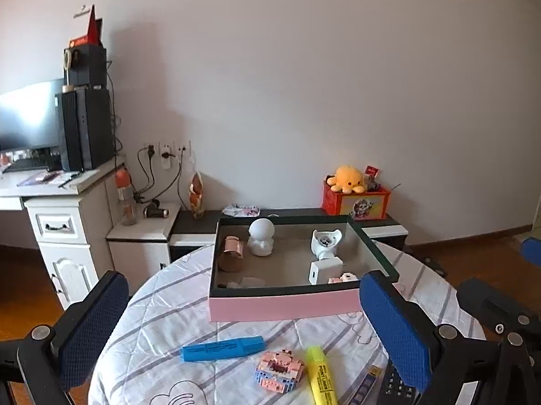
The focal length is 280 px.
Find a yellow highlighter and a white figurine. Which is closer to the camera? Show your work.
Yellow highlighter: pixel (320, 377), depth ≈ 25.4 cm
White figurine: pixel (262, 230), depth ≈ 51.3 cm
Comparison: 25.4 < 51.3
Closer: yellow highlighter
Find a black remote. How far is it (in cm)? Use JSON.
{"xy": [395, 400], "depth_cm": 20.2}
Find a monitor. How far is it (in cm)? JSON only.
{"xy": [27, 111], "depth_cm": 116.8}
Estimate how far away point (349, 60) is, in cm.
133.1
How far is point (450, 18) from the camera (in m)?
1.228
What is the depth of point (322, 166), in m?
1.501
